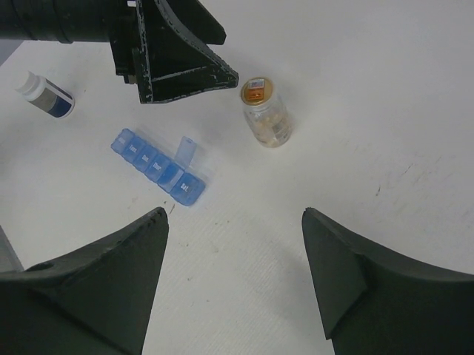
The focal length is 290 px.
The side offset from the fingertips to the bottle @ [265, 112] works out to 3.1 cm right.
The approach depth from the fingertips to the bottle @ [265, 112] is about 17.5 cm.
